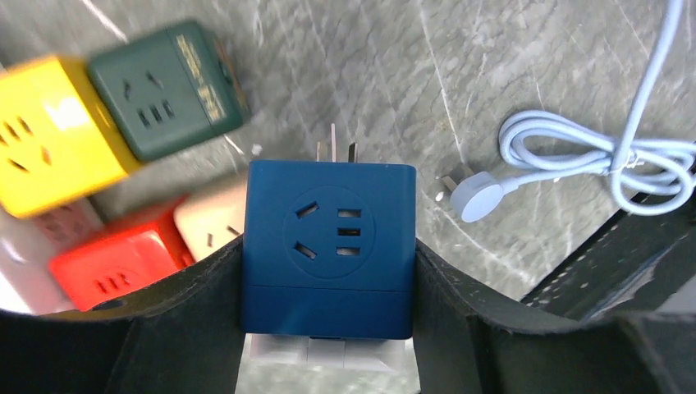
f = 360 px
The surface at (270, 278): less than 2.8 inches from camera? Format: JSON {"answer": false}
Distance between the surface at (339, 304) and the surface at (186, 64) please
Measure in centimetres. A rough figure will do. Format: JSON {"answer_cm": 13}
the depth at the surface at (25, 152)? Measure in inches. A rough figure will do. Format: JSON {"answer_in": 6}
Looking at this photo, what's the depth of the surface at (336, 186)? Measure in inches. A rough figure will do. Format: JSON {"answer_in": 5}
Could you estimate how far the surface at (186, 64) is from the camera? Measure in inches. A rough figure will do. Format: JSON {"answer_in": 7}
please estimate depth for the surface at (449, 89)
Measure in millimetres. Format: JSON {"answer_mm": 259}
